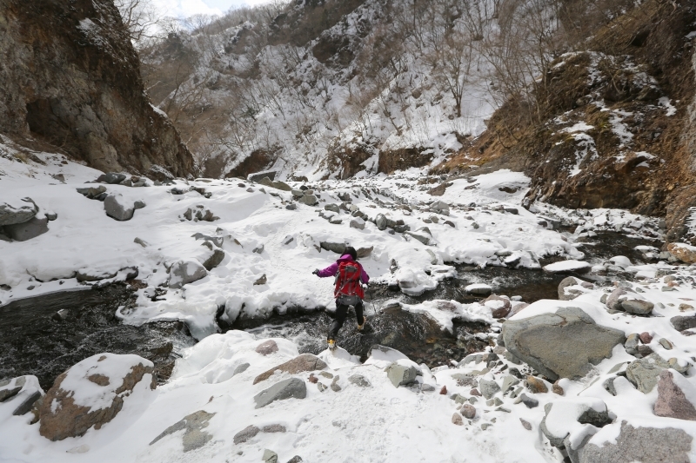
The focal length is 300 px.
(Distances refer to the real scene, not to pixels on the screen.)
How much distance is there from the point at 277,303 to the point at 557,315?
4.76 meters

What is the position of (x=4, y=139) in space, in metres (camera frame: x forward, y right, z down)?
(10.09, -11.67, -3.14)

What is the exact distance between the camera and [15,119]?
35.4ft

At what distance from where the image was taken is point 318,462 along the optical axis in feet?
7.64

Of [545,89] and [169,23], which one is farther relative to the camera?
[169,23]

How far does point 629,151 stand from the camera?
10266mm

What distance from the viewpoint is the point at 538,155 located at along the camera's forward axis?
13.9m

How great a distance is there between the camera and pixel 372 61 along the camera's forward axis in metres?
39.8

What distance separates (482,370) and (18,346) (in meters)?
6.68

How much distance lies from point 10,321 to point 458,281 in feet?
28.3

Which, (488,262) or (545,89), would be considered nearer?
(488,262)

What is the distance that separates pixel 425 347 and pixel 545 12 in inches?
1368

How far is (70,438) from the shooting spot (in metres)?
2.77

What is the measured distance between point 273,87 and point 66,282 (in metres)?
51.2

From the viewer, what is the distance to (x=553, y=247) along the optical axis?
8.26 meters

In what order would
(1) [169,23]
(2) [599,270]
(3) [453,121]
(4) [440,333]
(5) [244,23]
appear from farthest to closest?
(5) [244,23], (3) [453,121], (1) [169,23], (2) [599,270], (4) [440,333]

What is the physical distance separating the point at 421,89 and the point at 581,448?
109ft

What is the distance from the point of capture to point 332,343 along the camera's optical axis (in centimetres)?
468

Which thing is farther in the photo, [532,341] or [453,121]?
[453,121]

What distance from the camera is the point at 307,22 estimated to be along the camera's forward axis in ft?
167

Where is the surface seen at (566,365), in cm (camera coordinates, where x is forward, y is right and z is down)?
(318, 235, 144)

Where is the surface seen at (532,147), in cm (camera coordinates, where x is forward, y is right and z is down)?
(1436, 895, -408)

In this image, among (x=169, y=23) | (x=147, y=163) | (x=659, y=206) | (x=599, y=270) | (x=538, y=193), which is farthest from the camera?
(x=169, y=23)
